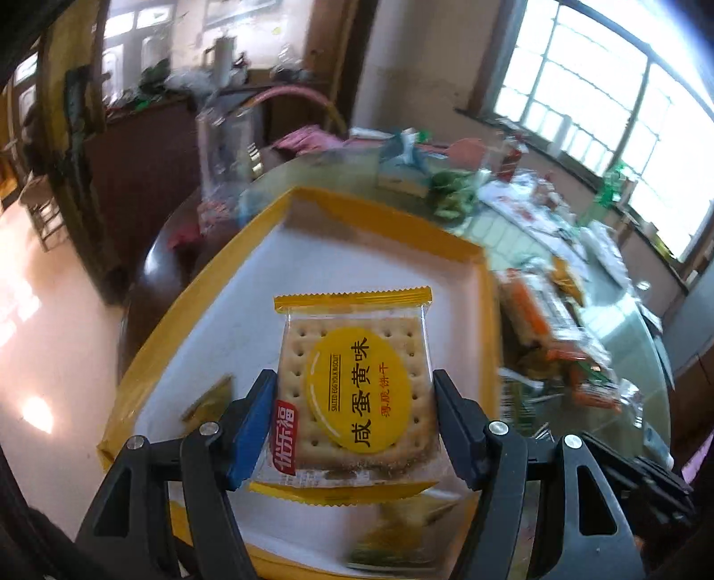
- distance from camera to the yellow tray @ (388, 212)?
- approximately 27.5 centimetres
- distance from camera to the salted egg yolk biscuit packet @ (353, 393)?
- approximately 9.6 centimetres
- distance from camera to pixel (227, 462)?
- approximately 6.3 centimetres
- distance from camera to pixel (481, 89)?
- approximately 107.6 centimetres
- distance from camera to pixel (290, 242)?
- approximately 25.8 centimetres
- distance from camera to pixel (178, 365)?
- approximately 16.0 centimetres
